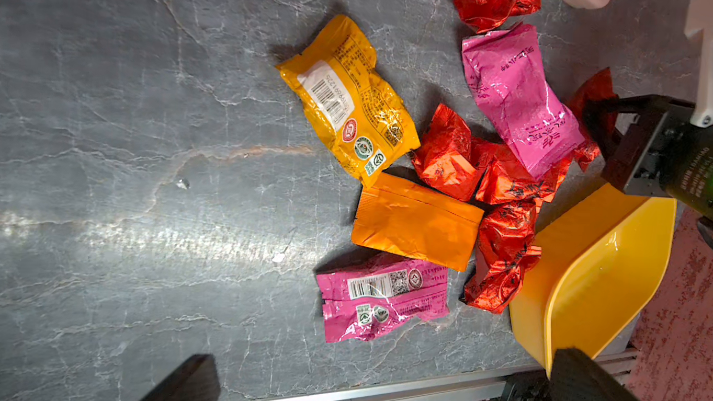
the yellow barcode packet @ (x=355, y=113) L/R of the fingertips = Left
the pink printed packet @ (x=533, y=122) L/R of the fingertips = Right
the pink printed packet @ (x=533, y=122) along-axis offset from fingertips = 0.201 m
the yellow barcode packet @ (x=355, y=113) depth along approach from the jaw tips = 0.155 m
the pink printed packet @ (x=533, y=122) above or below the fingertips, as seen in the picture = Above
